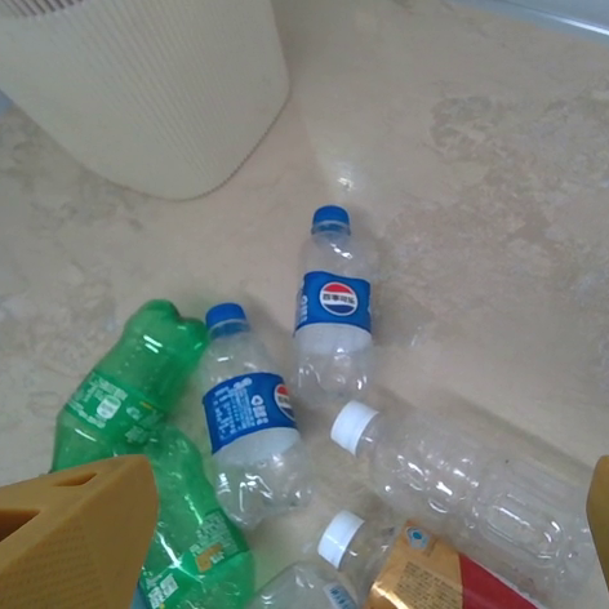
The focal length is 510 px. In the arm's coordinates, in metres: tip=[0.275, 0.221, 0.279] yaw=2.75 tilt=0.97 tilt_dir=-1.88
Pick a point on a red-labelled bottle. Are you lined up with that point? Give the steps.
Red-labelled bottle: pixel (429, 583)
Spot straight below the gripper: (419, 542)
Offset right in the picture ≈ 0.004 m
Offset up in the picture ≈ -0.021 m
Picture right, in the arm's axes = (cos(yaw), sin(yaw)) = (cos(2.75), sin(2.75)) = (-0.924, 0.382)
Picture up, in the arm's axes = (-sin(yaw), cos(yaw)) = (-0.382, -0.924)
Move = offset right · picture right + offset up · picture up = 0.004 · (-0.924, 0.382) + (-0.021) · (-0.382, -0.924) = (0.004, 0.021) m
Goal = tip + move = (0.275, 0.221) + (0.004, 0.021) = (0.279, 0.242) m
Distance to move = √(0.004² + 0.021²) = 0.021 m
Lined up (within 0.02 m)? 0.021 ≥ 0.02, so no
